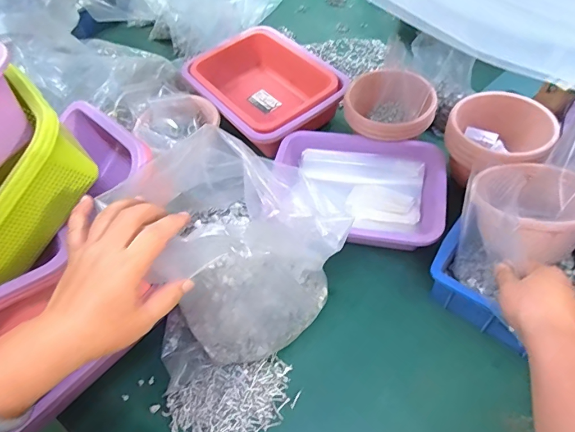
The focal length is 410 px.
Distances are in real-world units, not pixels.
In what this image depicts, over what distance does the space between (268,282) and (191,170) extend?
176 mm

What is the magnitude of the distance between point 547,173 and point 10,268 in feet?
2.076

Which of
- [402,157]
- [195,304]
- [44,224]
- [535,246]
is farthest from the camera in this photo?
[402,157]

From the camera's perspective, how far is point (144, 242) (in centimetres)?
32.4

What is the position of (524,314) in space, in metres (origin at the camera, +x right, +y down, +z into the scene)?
(0.208, 0.086, 0.360)

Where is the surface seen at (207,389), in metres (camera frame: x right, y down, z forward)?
(-0.103, 0.222, 0.530)

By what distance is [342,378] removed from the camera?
546mm

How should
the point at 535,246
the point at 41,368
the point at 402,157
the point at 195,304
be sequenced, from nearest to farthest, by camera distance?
1. the point at 41,368
2. the point at 535,246
3. the point at 195,304
4. the point at 402,157

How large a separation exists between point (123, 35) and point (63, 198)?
2.805ft

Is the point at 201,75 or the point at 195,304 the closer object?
the point at 195,304

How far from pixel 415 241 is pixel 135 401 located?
42.8cm

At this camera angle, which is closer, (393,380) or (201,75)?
(393,380)

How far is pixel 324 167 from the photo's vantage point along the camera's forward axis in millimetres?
705

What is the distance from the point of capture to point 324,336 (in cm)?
57.6

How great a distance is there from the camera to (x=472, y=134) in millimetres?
672

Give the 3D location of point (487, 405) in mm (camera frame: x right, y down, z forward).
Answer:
(241, 228, 495)

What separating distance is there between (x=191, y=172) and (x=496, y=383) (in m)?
0.452

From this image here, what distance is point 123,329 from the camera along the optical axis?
31.1 centimetres

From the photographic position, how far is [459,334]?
55.1 centimetres

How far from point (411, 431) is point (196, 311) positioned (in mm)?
305

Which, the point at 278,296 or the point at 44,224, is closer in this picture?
the point at 44,224

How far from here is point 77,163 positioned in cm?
38.0

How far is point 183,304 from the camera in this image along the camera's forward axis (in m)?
0.539
